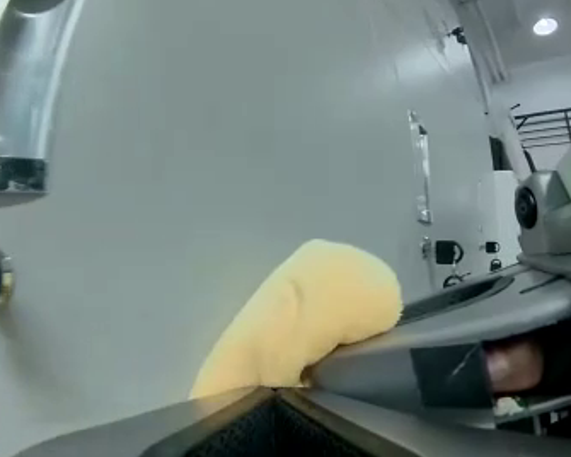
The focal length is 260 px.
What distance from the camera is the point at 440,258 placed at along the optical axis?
231 mm

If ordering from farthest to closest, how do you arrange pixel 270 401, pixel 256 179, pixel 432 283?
1. pixel 432 283
2. pixel 256 179
3. pixel 270 401

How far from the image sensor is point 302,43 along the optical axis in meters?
0.142

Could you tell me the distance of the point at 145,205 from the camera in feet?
0.276

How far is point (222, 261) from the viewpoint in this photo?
10.2 cm

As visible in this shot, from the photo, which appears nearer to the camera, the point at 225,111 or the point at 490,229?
the point at 225,111

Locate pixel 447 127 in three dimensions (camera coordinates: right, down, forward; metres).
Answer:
(0.220, -0.143, 0.317)

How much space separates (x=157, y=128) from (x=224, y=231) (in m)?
0.047

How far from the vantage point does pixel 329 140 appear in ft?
0.493

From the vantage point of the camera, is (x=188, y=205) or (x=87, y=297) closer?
(x=87, y=297)

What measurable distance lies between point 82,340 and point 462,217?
1.393ft

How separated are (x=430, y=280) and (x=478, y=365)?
0.213m

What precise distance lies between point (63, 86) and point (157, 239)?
0.211 feet

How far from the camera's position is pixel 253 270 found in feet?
0.365

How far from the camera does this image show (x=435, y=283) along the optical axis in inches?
10.18

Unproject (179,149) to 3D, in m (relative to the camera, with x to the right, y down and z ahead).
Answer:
(-0.040, -0.031, 0.093)

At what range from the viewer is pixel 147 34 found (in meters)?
0.085
